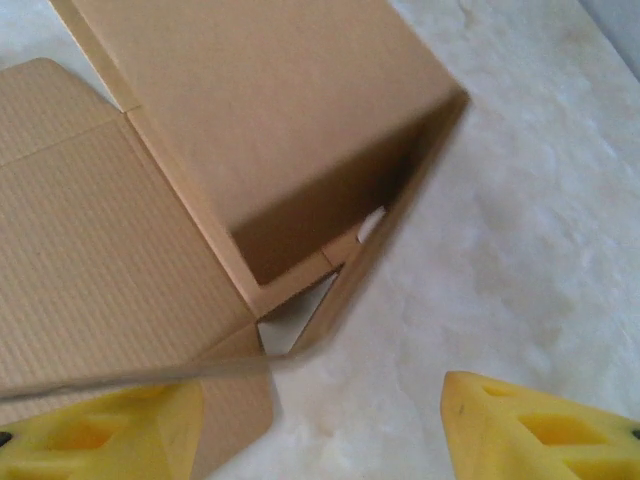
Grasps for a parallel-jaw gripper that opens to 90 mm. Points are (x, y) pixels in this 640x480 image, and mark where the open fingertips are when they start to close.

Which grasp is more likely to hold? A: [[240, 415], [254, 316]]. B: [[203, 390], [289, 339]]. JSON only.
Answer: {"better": "A", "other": "slips"}

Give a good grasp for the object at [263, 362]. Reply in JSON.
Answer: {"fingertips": [[249, 417], [252, 315]]}

